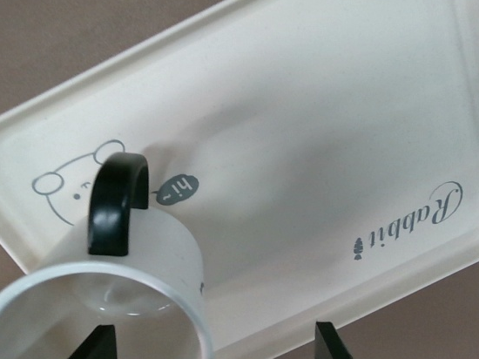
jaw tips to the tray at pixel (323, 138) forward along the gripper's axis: 5 centimeters
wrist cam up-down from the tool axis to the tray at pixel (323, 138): up 10 centimeters
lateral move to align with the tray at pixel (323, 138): right 6 centimeters
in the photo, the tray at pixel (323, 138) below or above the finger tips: above
